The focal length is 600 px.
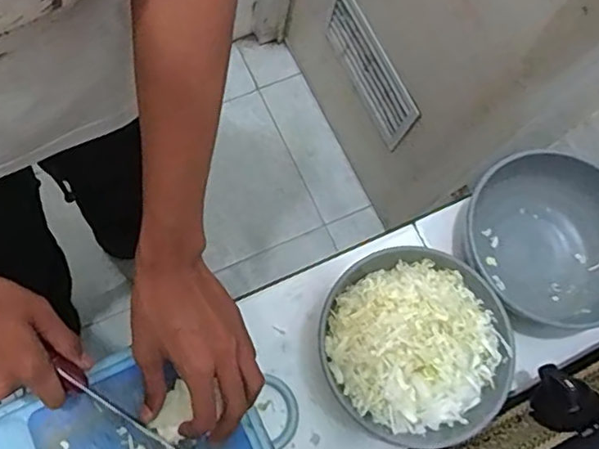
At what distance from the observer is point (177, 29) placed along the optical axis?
14.06 inches

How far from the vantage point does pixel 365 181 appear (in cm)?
148.0

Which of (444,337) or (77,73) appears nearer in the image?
(77,73)

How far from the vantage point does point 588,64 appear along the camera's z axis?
689 mm

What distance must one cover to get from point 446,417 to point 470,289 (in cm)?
11.0

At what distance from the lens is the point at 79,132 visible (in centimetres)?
49.2

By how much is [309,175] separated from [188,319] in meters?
1.075

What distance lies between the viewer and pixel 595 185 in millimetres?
593

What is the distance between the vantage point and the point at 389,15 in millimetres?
1051

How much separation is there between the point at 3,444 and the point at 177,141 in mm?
321

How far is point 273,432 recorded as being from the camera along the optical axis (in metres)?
0.553

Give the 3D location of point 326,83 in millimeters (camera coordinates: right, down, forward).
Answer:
(62, -341, 1443)

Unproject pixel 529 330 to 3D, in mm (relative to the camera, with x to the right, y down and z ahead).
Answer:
(210, 97, 585)

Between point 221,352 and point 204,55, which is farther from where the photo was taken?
point 221,352

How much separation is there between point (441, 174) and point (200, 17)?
798 millimetres

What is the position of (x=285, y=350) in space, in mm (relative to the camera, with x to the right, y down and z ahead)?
(-15, 119, 581)

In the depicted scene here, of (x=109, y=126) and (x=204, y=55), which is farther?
(x=109, y=126)

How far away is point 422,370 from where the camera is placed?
0.534m

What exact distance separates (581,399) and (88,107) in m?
0.454

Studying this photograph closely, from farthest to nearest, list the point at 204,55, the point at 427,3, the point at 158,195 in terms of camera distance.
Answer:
the point at 427,3 → the point at 158,195 → the point at 204,55

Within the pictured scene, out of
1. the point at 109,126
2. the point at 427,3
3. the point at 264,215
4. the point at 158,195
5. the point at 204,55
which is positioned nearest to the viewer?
the point at 204,55

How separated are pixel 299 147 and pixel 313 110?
4.50 inches

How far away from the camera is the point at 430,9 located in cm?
94.7
